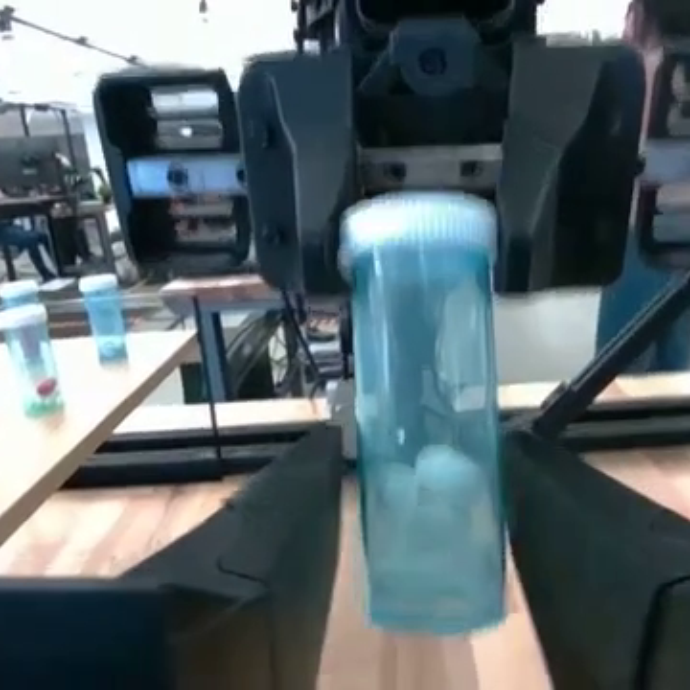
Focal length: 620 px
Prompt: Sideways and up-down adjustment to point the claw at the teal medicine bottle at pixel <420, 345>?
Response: 3 mm to the left; 23 mm up.

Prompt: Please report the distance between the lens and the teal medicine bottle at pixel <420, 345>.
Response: Approximately 97 mm.

